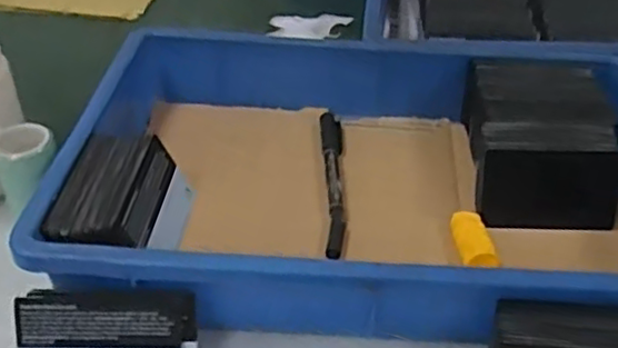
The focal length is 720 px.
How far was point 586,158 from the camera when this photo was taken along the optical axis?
0.423 meters

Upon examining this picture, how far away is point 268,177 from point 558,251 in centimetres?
19.3

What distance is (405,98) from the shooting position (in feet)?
1.821

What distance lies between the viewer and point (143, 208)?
41.3 centimetres

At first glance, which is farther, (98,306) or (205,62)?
(205,62)

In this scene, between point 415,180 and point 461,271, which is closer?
point 461,271

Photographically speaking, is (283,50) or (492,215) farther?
(283,50)

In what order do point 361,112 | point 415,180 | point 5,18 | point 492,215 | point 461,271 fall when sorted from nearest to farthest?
1. point 461,271
2. point 492,215
3. point 415,180
4. point 361,112
5. point 5,18

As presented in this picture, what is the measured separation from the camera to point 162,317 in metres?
0.373

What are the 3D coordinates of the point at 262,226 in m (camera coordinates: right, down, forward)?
(-0.029, 0.033, 0.450)

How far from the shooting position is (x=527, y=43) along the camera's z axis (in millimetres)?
536

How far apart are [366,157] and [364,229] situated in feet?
0.239

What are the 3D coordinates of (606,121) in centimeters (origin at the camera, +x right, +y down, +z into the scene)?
(19.3, -3.4, 45.9)

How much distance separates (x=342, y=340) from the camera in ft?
1.325

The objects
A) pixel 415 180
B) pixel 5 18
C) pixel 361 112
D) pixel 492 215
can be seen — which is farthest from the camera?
pixel 5 18

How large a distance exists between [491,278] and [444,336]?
0.185 feet

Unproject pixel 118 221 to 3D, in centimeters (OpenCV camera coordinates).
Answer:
(-10.1, 2.6, 38.7)

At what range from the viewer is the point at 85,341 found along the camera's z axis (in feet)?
1.233

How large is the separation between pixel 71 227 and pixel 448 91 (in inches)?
11.90

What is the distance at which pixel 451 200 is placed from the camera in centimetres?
48.1

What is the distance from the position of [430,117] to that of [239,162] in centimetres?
16.0

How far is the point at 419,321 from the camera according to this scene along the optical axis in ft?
1.267

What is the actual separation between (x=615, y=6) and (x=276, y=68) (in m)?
0.344
